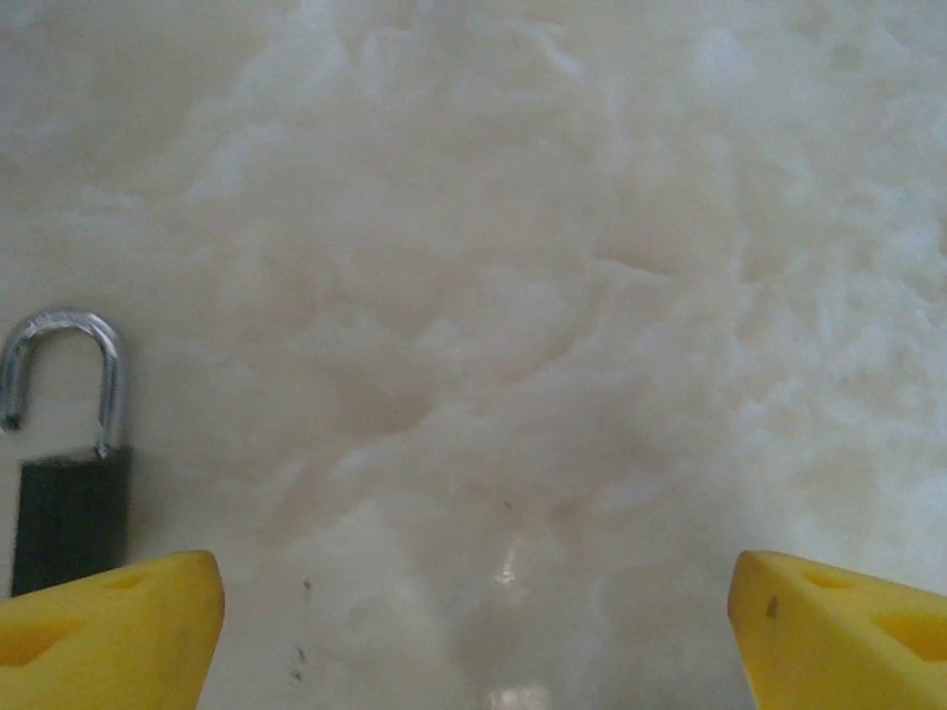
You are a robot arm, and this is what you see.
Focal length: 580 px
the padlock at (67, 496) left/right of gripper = left
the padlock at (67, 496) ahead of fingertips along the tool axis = 1.6 cm
